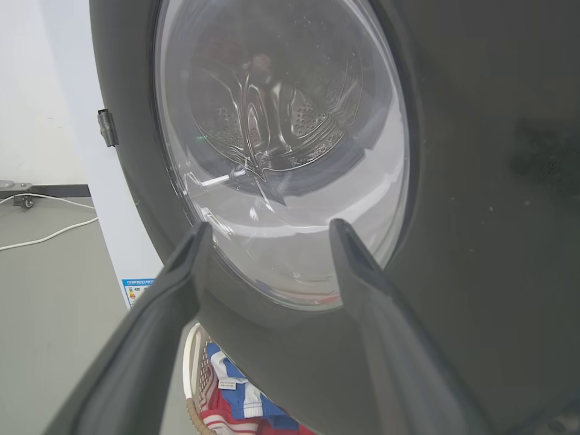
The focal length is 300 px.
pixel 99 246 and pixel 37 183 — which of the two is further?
pixel 37 183

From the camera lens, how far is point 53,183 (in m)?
1.024

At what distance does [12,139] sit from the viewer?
915mm

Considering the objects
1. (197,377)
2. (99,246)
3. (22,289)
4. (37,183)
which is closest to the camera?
(197,377)

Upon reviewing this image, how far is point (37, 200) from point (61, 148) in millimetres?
233

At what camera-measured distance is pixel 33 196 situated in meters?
1.017

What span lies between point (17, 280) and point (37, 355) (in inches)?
10.77

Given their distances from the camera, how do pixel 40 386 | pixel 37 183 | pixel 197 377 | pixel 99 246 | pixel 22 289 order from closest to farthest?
pixel 197 377 → pixel 40 386 → pixel 22 289 → pixel 99 246 → pixel 37 183

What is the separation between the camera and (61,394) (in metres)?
0.517

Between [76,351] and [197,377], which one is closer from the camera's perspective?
[197,377]

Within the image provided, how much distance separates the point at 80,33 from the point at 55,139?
0.801m

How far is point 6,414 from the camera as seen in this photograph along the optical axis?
481mm

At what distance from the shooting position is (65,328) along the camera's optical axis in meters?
0.629

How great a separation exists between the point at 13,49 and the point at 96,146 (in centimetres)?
72.0

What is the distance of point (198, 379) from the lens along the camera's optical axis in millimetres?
439

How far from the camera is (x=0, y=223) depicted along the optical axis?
911 millimetres

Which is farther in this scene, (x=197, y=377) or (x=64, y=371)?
(x=64, y=371)

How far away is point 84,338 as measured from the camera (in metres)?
0.612

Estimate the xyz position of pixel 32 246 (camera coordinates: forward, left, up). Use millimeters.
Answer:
(833, 752, -86)

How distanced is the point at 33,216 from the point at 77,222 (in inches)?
6.58

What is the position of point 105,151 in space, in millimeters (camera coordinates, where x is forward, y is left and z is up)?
(419, 268, 96)

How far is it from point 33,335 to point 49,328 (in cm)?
3.1

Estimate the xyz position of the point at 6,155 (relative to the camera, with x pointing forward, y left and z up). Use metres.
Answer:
(0.939, 0.951, 0.207)
